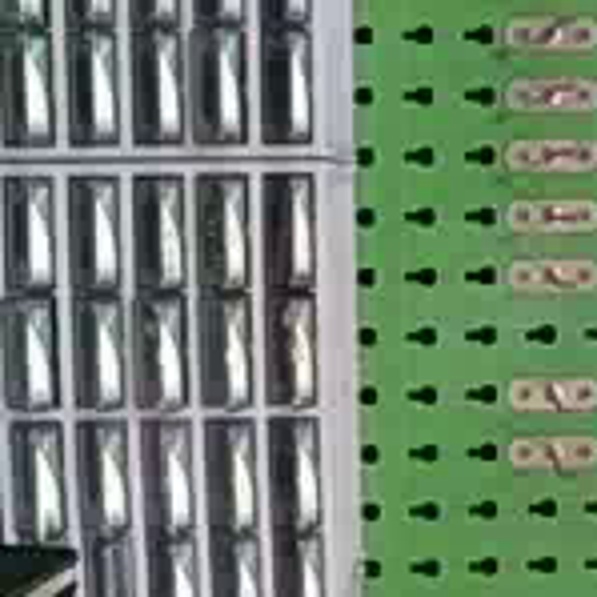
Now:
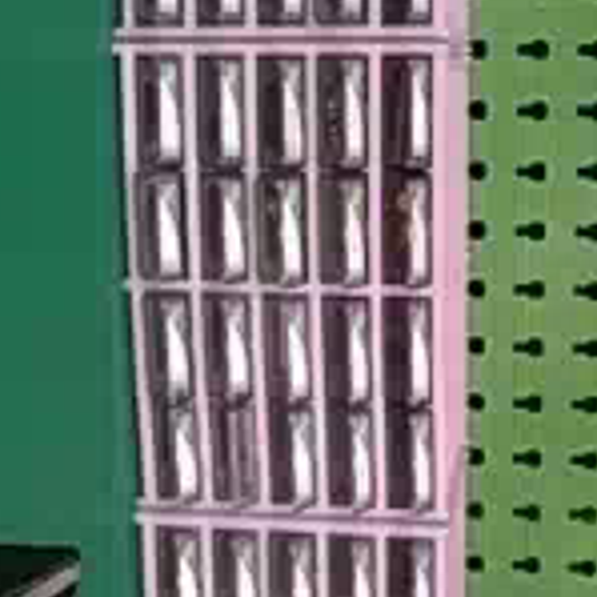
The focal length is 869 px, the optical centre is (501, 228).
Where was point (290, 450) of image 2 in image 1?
[171, 584]
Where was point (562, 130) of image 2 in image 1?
[450, 236]
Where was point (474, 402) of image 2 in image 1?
[369, 513]
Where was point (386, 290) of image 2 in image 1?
[271, 411]
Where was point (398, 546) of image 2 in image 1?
out of view
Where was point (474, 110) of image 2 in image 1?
[362, 218]
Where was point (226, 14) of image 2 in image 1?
[100, 134]
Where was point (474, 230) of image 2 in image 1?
[364, 338]
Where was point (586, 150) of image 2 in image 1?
[475, 255]
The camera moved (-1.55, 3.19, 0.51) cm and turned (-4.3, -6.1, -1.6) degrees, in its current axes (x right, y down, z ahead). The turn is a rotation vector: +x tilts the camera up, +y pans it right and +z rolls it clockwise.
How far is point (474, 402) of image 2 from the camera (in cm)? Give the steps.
Same point in image 1: (369, 513)
Lens distortion: small
With the camera's turn undone = (369, 513) rotated by (4.3, 6.1, 1.6) degrees = (458, 437)
Shift in y = 437 - 402 = 35 px
Pixels from centre = 437 - 228 = 209 px
Depth = (focal length * move down - pixels from centre * move ahead) / shift = (869 * 3.19 - 209 * 0.51) / 35 = (2772.11 - 106.59) / 35 = 2665.52 / 35 = 76.2 cm
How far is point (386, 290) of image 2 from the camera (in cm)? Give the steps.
Same point in image 1: (271, 411)
Lens distortion: small
With the camera's turn undone = (271, 411) rotated by (4.3, 6.1, 1.6) degrees = (366, 336)
Shift in y = 336 - 290 = 46 px
Pixels from centre = 336 - 228 = 108 px
Depth = (focal length * move down - pixels from centre * move ahead) / shift = (869 * 3.19 - 108 * 0.51) / 46 = (2772.11 - 55.08) / 46 = 2717.03 / 46 = 59.1 cm
